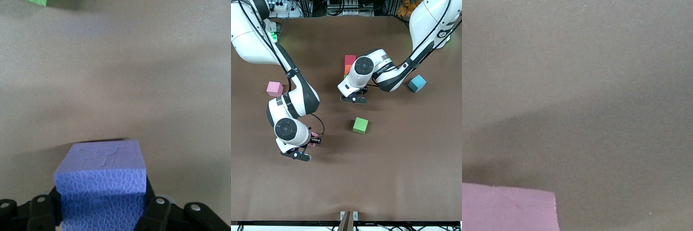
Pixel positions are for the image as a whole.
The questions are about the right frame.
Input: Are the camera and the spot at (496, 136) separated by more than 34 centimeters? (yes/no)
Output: No.
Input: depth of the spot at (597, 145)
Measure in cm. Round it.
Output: 23 centimeters.
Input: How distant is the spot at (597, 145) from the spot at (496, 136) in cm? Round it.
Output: 5 centimeters.
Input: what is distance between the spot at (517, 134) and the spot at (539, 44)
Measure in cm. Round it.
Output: 5 centimeters.
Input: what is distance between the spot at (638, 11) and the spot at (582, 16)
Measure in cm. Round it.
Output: 3 centimeters.
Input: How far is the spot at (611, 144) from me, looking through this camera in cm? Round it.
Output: 24 centimeters.
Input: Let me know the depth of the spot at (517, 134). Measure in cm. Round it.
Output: 22 centimeters.
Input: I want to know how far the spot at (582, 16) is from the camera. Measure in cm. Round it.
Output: 21 centimeters.
